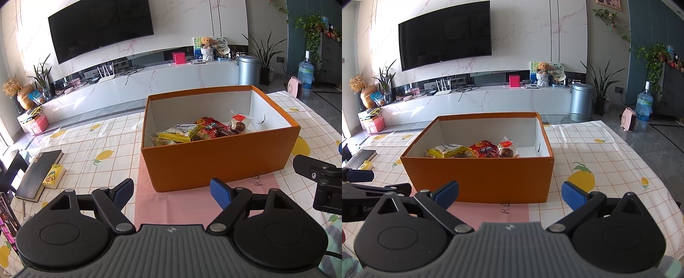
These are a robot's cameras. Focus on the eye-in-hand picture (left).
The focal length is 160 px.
The scene depth at the orange box at (220, 162) is 260 mm.
The scene depth at the red packet at (210, 126) is 397 mm.
Between the small yellow packet at (53, 176) and point (282, 166), the one that comes first in depth is point (282, 166).
